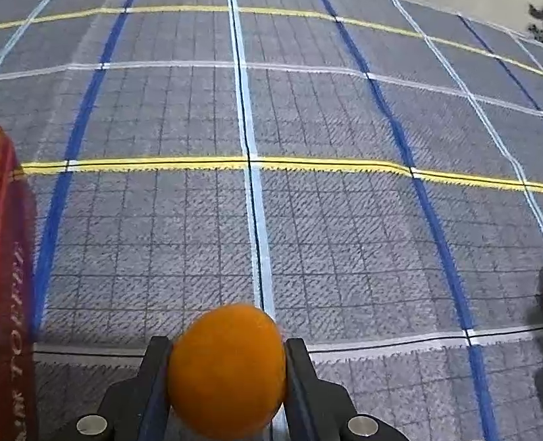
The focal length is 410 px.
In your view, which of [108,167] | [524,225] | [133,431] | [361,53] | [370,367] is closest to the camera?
[133,431]

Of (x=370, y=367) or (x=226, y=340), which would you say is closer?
(x=226, y=340)

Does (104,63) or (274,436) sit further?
(104,63)

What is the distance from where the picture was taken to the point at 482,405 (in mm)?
160

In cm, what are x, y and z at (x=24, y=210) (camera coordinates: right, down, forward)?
(-11.6, -0.6, 16.5)

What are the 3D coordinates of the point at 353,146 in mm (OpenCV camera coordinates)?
(52, -47, 250)

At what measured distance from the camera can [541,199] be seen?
25.9 cm

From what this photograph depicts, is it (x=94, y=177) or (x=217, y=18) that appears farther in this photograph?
(x=217, y=18)

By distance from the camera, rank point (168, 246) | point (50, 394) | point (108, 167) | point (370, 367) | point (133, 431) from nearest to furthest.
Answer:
point (133, 431), point (50, 394), point (370, 367), point (168, 246), point (108, 167)

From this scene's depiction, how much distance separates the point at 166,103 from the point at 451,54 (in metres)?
0.308

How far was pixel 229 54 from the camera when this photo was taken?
11.77 inches

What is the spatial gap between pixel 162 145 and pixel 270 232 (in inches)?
3.31

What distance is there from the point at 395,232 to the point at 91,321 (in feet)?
0.523

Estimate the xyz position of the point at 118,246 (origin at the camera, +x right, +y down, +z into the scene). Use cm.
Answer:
(-7.2, 1.2, 18.2)

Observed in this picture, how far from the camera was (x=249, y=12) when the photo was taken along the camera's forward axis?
1.164ft

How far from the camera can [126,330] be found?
0.159 meters

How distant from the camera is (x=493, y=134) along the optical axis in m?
0.295

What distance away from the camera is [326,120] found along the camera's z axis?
262mm

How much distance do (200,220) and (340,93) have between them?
0.155 metres

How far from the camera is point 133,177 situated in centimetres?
21.0

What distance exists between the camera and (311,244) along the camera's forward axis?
0.658 feet

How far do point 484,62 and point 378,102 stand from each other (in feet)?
0.688

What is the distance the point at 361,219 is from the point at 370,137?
0.073 m
